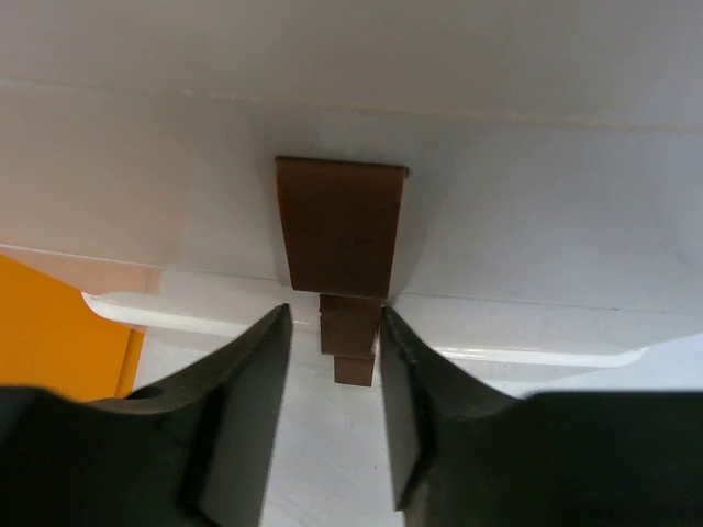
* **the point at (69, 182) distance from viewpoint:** 97mm
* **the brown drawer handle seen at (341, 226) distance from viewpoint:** 90mm
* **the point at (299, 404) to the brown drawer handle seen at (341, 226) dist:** 190mm
